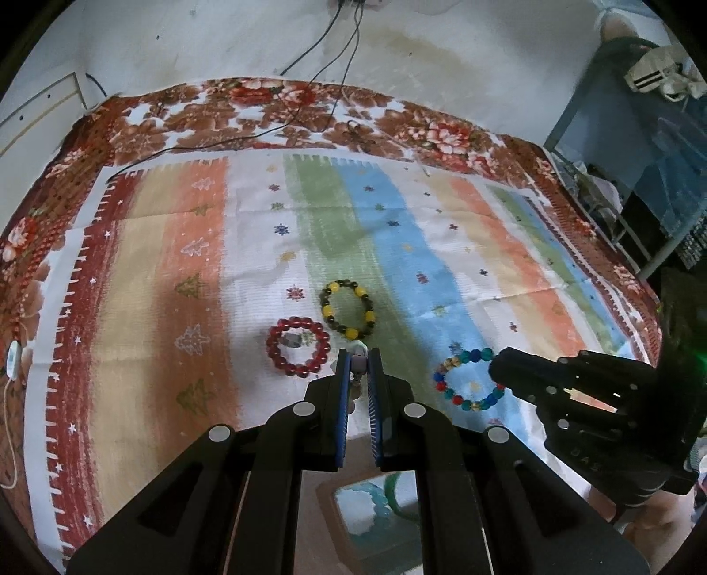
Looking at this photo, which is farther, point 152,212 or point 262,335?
point 152,212

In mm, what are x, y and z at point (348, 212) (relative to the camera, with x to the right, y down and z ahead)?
(-15, -137, 454)

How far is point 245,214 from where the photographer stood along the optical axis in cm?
38.2

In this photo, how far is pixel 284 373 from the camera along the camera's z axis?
0.874 feet

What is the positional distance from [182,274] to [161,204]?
0.560 ft

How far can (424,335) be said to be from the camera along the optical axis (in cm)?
34.4

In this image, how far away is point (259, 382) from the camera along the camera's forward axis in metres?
0.252

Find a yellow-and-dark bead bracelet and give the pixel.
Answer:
[347,314]

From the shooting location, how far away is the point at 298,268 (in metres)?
0.350

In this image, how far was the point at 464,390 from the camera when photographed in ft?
1.009

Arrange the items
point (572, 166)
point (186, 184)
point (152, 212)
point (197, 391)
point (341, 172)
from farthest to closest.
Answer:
point (572, 166), point (341, 172), point (186, 184), point (152, 212), point (197, 391)

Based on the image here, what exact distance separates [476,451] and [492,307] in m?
0.399

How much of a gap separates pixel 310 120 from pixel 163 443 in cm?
77.1

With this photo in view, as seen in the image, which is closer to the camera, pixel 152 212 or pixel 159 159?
pixel 152 212

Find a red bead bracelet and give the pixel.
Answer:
(298, 352)

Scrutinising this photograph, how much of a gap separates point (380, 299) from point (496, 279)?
0.824 ft

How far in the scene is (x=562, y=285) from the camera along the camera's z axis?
1.792ft

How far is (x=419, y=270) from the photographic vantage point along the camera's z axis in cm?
41.3

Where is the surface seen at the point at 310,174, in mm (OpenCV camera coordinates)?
(-92, -228, 488)
